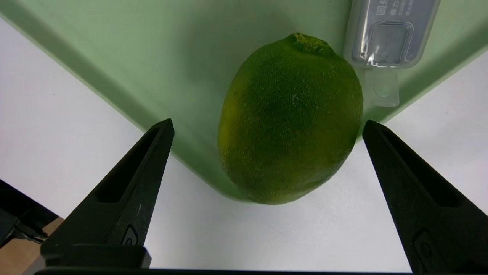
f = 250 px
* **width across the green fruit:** 7 cm
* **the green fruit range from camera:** 9 cm
